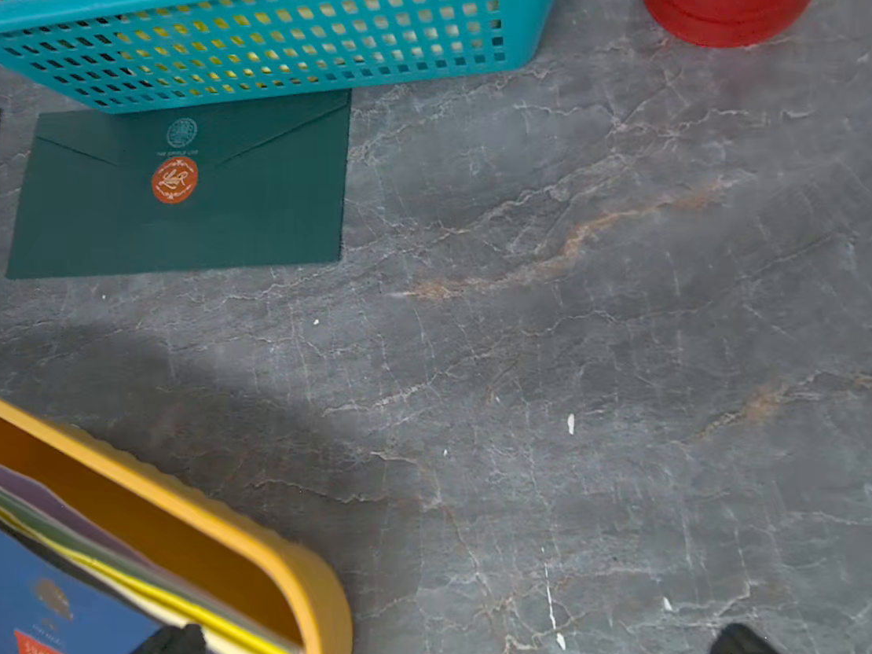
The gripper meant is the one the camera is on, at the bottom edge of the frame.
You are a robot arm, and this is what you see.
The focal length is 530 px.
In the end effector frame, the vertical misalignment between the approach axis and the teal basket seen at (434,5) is 112 mm up.
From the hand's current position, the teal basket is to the left.
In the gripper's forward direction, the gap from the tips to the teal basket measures 218 mm.
